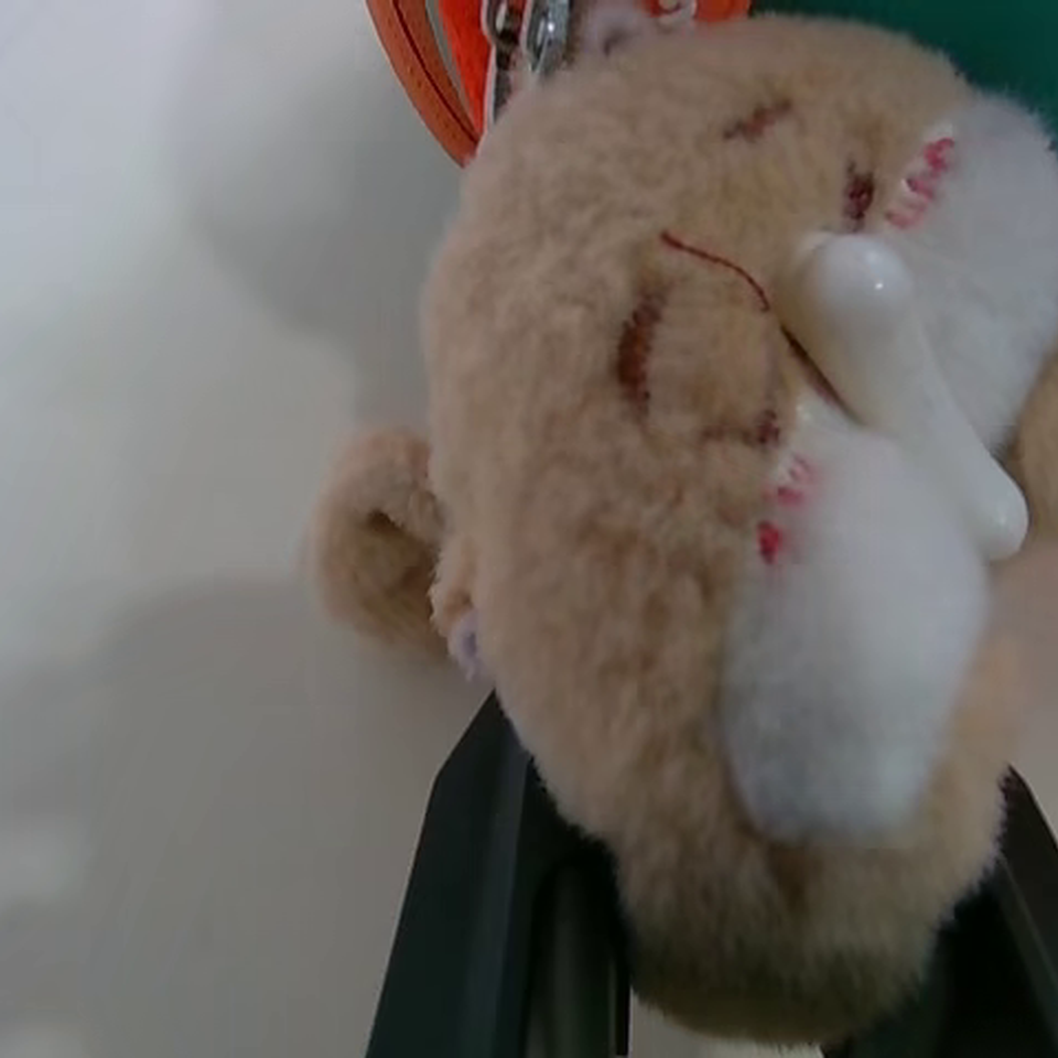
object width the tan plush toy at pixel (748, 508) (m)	0.046
